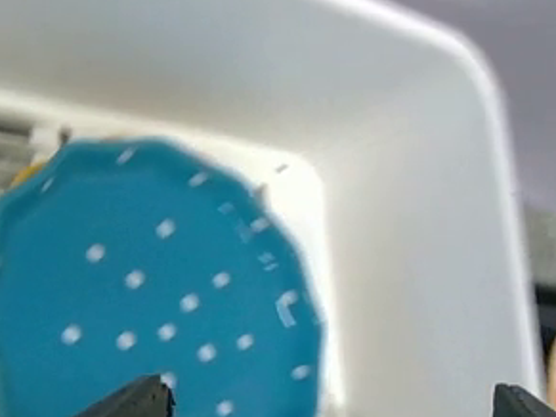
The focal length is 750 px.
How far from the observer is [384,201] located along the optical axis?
19.13 inches

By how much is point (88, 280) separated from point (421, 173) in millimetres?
210

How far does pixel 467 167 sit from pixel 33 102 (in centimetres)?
24.3

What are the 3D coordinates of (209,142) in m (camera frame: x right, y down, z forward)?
(-0.042, -0.041, 0.494)

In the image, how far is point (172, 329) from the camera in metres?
0.394

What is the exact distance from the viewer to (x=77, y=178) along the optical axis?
1.251 ft

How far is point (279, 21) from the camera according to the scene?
39.0cm

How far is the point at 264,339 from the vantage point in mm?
425

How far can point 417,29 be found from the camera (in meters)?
0.408

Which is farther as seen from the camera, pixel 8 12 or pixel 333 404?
pixel 333 404

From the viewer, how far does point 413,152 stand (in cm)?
46.9

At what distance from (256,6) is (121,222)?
0.414ft

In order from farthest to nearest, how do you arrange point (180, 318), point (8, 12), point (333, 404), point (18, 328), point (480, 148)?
point (333, 404) > point (480, 148) > point (180, 318) > point (8, 12) > point (18, 328)

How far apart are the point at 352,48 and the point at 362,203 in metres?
0.121

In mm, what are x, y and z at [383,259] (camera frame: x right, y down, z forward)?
(69, 33, 484)

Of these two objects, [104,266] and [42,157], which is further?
[42,157]

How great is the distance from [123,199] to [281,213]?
142mm

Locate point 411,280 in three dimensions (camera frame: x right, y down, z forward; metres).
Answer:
(0.084, 0.045, 0.462)

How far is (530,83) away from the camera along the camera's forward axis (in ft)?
1.682

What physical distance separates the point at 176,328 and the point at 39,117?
0.449 ft

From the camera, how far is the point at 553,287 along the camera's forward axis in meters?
0.688

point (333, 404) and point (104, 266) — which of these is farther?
point (333, 404)

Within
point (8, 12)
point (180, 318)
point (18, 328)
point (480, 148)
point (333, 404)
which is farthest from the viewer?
point (333, 404)
